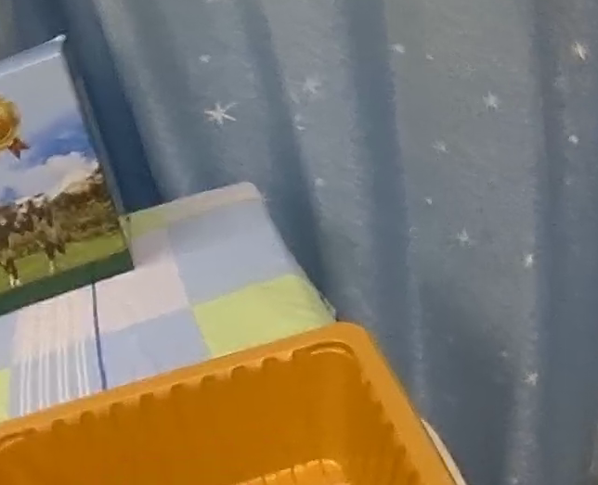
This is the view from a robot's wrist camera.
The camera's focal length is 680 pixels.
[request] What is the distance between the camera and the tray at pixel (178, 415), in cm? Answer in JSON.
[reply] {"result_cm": 34.0}
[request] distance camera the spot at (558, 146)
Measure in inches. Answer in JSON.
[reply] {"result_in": 30.0}
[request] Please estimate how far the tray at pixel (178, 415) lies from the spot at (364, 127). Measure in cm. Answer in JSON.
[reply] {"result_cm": 47.5}
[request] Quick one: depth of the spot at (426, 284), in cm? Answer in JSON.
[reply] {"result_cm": 84.0}
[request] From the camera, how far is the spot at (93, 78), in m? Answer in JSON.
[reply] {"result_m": 0.706}
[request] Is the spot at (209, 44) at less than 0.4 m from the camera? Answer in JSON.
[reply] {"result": false}
